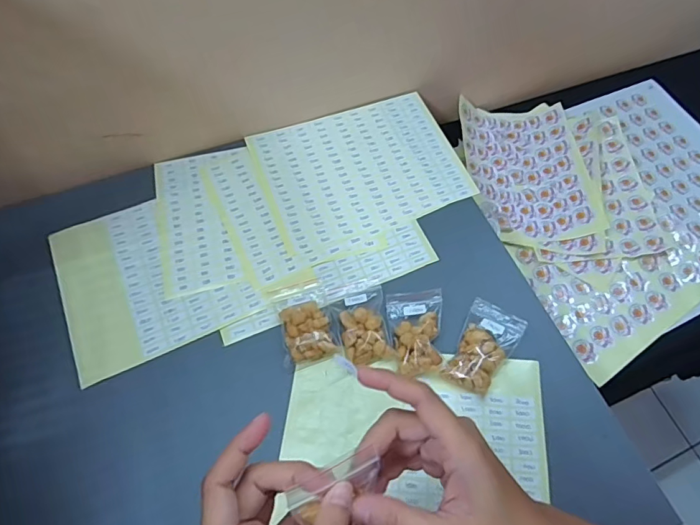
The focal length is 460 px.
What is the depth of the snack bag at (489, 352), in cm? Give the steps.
Endpoints: (502, 309), (462, 388)
True size: about 7.7 cm
Apparent size = sqrt((502 - 462)^2 + (388 - 309)^2) = 89 px
Depth = focal length * true size / apparent size = 460 * 7.7 / 89 = 39.8 cm
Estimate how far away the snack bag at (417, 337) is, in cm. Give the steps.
Endpoints: (414, 292), (414, 376)
True size: about 7.3 cm
Apparent size = 376 - 292 = 84 px
Depth = focal length * true size / apparent size = 460 * 7.3 / 84 = 40.0 cm
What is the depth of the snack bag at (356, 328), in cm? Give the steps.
Endpoints: (350, 285), (373, 363)
True size: about 7.2 cm
Apparent size = sqrt((373 - 350)^2 + (363 - 285)^2) = 81 px
Depth = focal length * true size / apparent size = 460 * 7.2 / 81 = 40.9 cm
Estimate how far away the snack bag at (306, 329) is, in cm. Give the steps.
Endpoints: (293, 286), (318, 361)
True size: about 6.9 cm
Apparent size = sqrt((318 - 293)^2 + (361 - 286)^2) = 79 px
Depth = focal length * true size / apparent size = 460 * 6.9 / 79 = 40.2 cm
